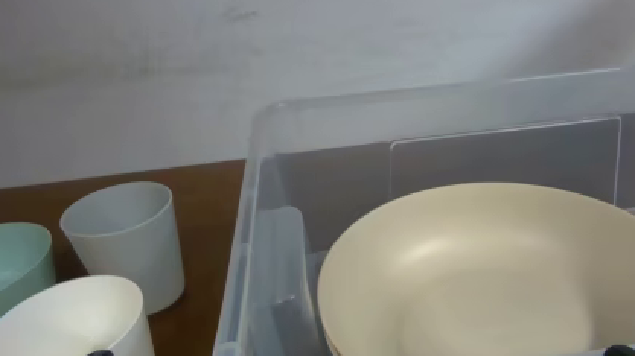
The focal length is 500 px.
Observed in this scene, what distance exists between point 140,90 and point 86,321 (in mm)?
370

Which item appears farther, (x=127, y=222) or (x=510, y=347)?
(x=127, y=222)

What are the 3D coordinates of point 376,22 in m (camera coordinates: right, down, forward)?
(0.070, -0.181, 0.578)

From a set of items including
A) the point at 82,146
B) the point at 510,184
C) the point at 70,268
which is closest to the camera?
the point at 510,184

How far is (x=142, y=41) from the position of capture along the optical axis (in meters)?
0.585

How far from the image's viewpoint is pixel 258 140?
0.321 m

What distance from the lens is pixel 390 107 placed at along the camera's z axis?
369 millimetres

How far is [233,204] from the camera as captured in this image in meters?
0.537

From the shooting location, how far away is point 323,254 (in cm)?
41.5

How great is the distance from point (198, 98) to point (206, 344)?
341mm

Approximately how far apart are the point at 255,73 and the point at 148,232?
29.8 cm

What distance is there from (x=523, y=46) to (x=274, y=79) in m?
0.306

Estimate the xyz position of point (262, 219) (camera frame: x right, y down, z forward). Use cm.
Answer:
(-2.7, 2.2, 25.7)

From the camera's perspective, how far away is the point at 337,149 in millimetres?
380

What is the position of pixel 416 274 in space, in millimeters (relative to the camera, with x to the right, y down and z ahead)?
(68, 66, 330)

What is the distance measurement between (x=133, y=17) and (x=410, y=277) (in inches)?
17.18

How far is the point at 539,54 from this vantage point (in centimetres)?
59.6

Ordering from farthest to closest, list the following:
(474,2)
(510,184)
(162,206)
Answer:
(474,2)
(162,206)
(510,184)

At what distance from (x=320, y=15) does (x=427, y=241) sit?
33.6cm

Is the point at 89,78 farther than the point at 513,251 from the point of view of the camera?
Yes

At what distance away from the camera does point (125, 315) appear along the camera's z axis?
29.1cm

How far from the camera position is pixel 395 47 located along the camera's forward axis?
59.1 centimetres

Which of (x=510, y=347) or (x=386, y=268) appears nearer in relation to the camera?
(x=510, y=347)
